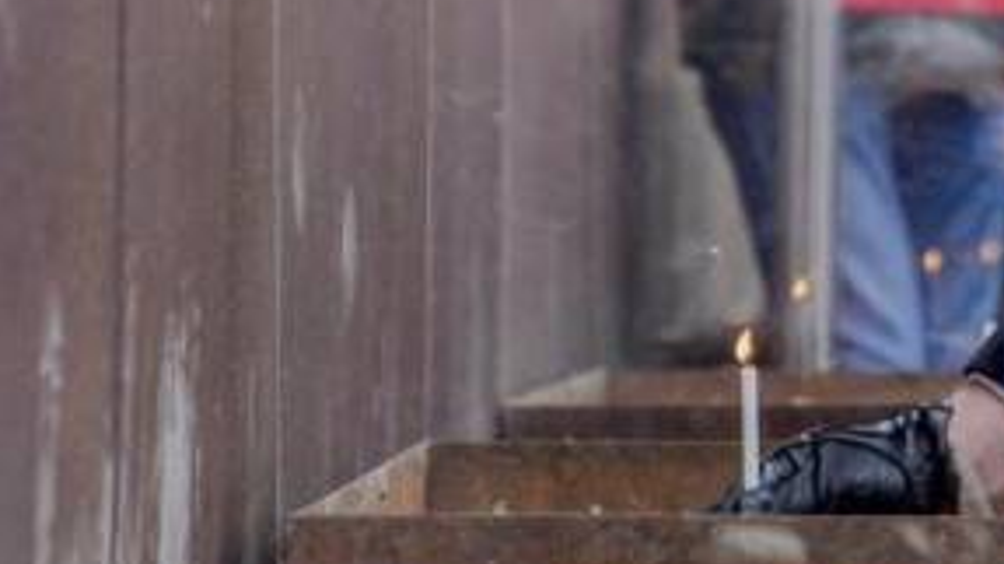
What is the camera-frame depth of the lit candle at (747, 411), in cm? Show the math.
Edge pixels: (746, 329), (752, 488)
Actual size across the view ≈ 12.6 cm
Size in pixels = sqrt((752 - 746)^2 + (488 - 329)^2) = 159 px
Focal length ≈ 4300 px
Depth = focal length * actual size / size in pixels = 4300 * 12.6 / 159 = 340.8 cm
